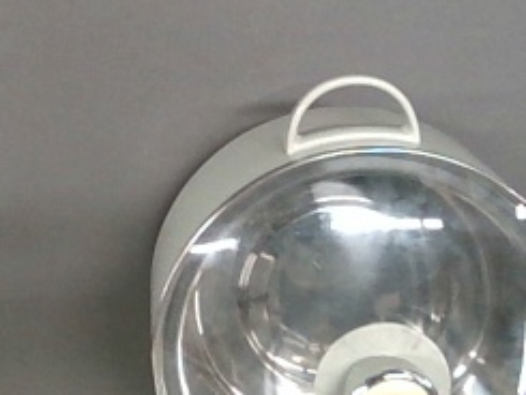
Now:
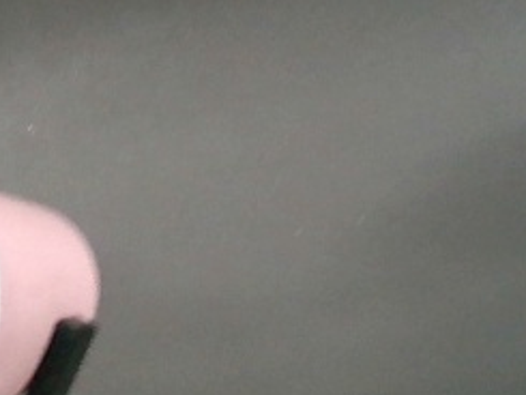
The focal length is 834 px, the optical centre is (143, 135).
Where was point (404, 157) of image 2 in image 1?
out of view
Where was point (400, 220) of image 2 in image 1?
out of view
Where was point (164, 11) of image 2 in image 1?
out of view
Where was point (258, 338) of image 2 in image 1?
out of view
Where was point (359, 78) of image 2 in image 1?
out of view
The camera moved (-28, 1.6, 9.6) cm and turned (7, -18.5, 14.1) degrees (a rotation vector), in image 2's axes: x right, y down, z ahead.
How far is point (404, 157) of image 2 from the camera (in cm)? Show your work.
Same point in image 1: out of view, so can't triangulate
Depth ≈ 53.9 cm
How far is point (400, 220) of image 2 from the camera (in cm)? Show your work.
Same point in image 1: out of view, so can't triangulate
Depth ≈ 54.4 cm
